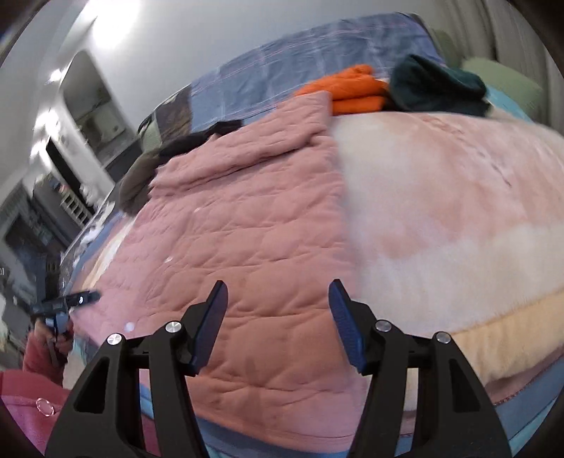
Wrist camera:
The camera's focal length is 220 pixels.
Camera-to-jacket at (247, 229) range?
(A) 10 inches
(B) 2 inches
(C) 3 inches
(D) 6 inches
A
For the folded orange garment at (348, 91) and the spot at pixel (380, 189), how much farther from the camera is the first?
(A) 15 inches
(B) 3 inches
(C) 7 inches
C
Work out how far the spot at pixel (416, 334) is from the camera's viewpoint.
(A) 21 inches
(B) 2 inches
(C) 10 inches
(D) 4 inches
D
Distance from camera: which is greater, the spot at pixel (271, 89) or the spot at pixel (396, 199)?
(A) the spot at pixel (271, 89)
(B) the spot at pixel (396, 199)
A
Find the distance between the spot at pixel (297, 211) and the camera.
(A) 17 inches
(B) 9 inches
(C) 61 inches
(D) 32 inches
B
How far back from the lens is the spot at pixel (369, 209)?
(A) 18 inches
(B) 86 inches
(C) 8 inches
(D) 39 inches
C
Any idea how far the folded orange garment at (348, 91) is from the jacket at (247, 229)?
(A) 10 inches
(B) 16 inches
B
